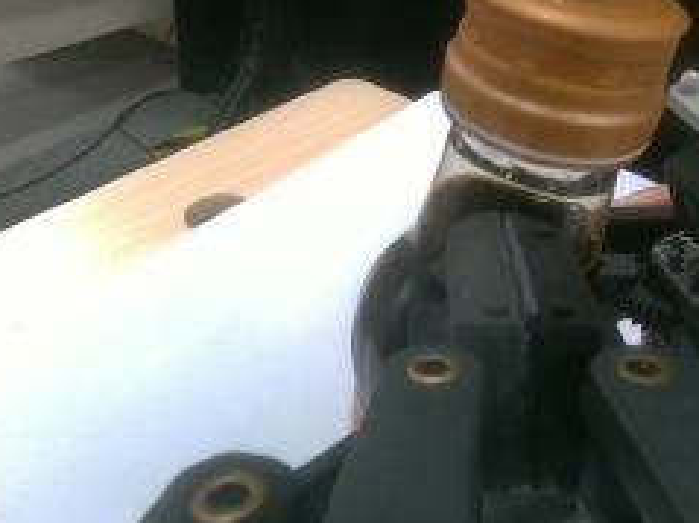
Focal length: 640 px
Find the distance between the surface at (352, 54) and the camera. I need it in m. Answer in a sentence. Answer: That's 1.254 m.
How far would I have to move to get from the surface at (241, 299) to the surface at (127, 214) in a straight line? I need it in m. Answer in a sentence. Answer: They're about 0.133 m apart.
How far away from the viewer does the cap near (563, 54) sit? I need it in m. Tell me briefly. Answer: 0.095 m or so.
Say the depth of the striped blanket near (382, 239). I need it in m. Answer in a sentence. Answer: I can't see the striped blanket here.
